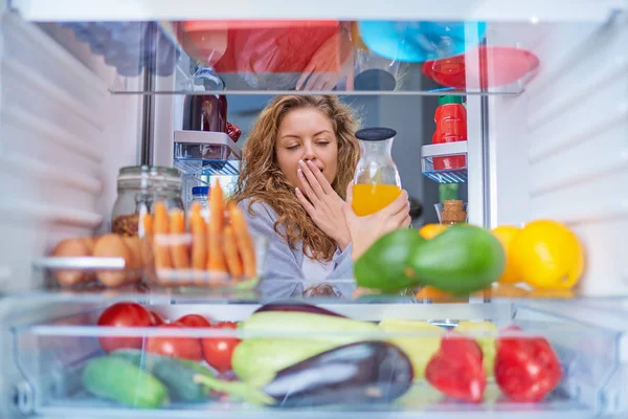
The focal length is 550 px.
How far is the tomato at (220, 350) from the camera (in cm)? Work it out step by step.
Edges: (221, 321), (221, 372)
Actual span ≈ 8.0 cm
Span in pixels = 372 - 321 = 51 px
Depth = focal length * actual span / span in pixels = 550 * 8.0 / 51 = 86.3 cm
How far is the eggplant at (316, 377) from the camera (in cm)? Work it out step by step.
Edges: (197, 381), (413, 369)
Actual span ≈ 29.9 cm
Span in pixels = sqrt((413 - 197)^2 + (381 - 369)^2) = 216 px
Depth = focal length * actual span / span in pixels = 550 * 29.9 / 216 = 76.1 cm
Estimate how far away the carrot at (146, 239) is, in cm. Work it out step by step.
Edges: (145, 211), (146, 265)
Actual span ≈ 8.2 cm
Span in pixels = sqrt((146 - 145)^2 + (265 - 211)^2) = 54 px
Depth = focal length * actual span / span in pixels = 550 * 8.2 / 54 = 83.5 cm
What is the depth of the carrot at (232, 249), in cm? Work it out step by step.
Edges: (226, 226), (239, 279)
Actual span ≈ 8.1 cm
Span in pixels = sqrt((239 - 226)^2 + (279 - 226)^2) = 55 px
Depth = focal length * actual span / span in pixels = 550 * 8.1 / 55 = 81.0 cm
